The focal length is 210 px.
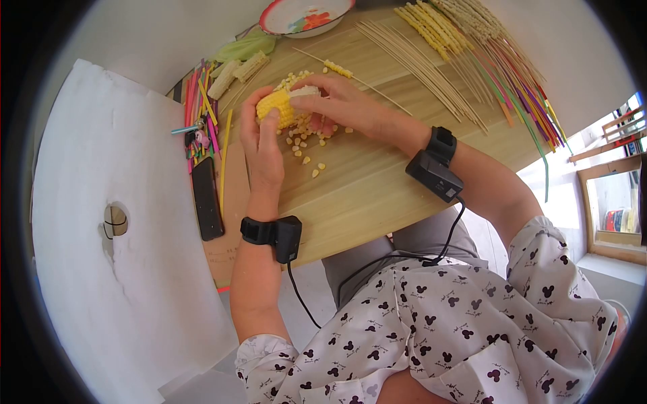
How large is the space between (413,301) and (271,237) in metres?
0.22

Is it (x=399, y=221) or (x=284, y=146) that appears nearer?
(x=399, y=221)

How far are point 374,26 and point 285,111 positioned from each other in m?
0.29

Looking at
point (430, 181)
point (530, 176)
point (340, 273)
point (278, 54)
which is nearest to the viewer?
point (430, 181)

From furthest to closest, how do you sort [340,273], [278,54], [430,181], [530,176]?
[340,273], [278,54], [530,176], [430,181]

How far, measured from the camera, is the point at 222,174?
0.35 meters

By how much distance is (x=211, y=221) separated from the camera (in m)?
0.34

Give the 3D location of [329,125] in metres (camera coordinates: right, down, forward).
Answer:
(-0.016, -0.108, 0.286)

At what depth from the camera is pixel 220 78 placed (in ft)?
1.12

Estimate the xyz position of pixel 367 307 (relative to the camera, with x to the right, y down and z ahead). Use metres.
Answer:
(0.040, 0.157, 0.270)

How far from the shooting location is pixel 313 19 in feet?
1.09

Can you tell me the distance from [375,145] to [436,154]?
105 mm

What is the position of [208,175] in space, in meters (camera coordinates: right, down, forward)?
(-0.260, -0.047, 0.346)

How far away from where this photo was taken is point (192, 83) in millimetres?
378

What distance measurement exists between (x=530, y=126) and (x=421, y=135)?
0.866 feet

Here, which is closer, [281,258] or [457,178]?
[457,178]

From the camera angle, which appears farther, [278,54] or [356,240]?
[278,54]

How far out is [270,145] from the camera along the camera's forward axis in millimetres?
231

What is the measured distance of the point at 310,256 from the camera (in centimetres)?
33.0

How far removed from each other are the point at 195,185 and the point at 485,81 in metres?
0.61

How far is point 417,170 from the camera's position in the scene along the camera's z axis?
208 mm

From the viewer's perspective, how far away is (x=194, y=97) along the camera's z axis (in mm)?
370

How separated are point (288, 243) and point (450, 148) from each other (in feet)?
0.81
